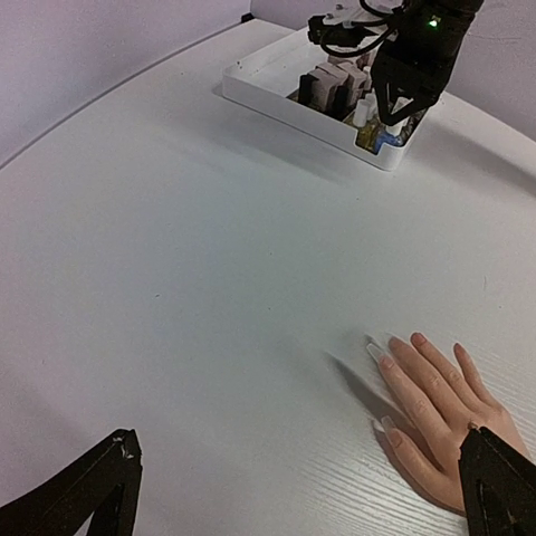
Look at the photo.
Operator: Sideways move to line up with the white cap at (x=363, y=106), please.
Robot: right 0.068 m
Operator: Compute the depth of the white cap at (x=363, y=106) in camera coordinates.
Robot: 0.404 m
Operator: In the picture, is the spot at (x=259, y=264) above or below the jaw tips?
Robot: above
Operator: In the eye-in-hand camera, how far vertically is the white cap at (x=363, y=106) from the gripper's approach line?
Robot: up 0.074 m
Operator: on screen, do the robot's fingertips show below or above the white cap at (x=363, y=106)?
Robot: below
